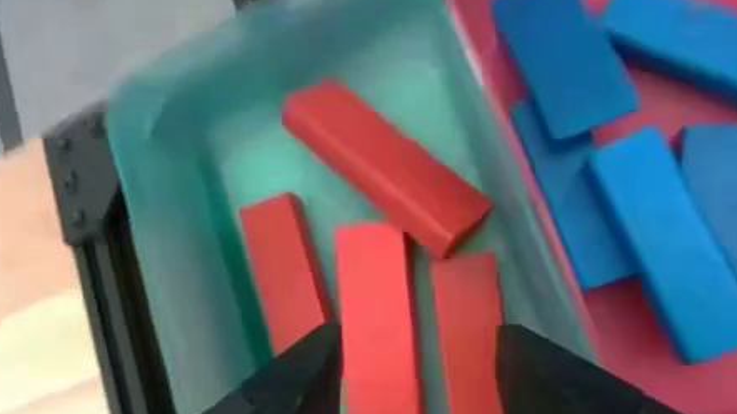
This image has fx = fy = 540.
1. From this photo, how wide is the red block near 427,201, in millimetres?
28 millimeters or so.
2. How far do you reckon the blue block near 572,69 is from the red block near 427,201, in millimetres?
approx 69 millimeters
